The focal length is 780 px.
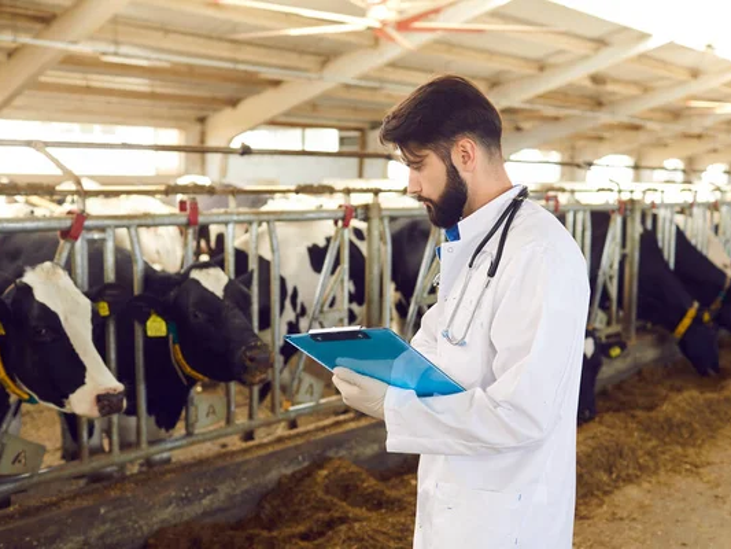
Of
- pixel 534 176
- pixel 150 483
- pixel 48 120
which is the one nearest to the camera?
pixel 150 483

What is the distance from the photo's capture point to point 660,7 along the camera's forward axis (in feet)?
33.5

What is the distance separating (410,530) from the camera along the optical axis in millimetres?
3506

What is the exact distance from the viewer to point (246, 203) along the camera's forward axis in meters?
9.69

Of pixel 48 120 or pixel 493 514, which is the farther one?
pixel 48 120

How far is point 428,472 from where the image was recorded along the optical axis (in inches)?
74.1

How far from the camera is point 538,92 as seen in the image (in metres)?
13.9

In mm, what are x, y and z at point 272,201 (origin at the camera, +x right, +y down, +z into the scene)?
(-859, -676, 7173)

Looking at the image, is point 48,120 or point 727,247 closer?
point 727,247

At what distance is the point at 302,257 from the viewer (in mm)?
5321

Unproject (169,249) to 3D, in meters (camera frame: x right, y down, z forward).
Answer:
(-1.30, -0.17, 5.15)

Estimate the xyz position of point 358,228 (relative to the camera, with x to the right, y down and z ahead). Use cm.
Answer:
(-5, -35, 585)

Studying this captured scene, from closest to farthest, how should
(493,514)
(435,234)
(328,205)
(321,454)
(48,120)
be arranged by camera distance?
(493,514) < (321,454) < (435,234) < (328,205) < (48,120)

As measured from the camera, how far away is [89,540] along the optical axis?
126 inches

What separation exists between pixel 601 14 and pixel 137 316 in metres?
7.74

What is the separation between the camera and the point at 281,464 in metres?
3.95

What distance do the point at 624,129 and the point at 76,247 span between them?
2151cm

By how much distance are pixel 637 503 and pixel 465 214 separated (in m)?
2.82

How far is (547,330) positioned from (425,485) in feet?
1.80

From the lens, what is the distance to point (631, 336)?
6638mm

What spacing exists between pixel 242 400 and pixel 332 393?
2.32ft

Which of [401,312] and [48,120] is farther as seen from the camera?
[48,120]

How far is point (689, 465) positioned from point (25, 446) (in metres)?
3.59
